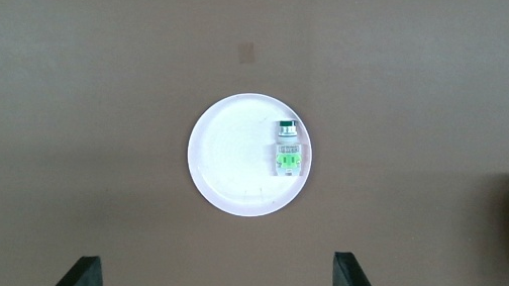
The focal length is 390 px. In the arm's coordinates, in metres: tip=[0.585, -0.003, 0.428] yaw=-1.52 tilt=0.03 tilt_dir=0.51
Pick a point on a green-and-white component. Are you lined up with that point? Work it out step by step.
Green-and-white component: pixel (287, 151)
Spot straight below the gripper: (242, 138)
Gap right in the picture ≈ 0.065 m
Gap up in the picture ≈ -0.016 m
Picture right, in the arm's axes = (cos(yaw), sin(yaw)) = (cos(-1.52), sin(-1.52)) = (0.051, -0.999)
Picture up, in the arm's axes = (-sin(yaw), cos(yaw)) = (0.999, 0.051)
Move = gap right * picture right + gap up * picture up = 0.065 * (0.051, -0.999) + (-0.016) * (0.999, 0.051) = (-0.013, -0.066) m
New position = tip + move = (0.585, -0.003) + (-0.013, -0.066) = (0.572, -0.069) m
Distance to move = sqrt((-0.013)^2 + (-0.066)^2) = 0.067 m
Lined up (within 0.02 m)? 0.067 >= 0.02, so no
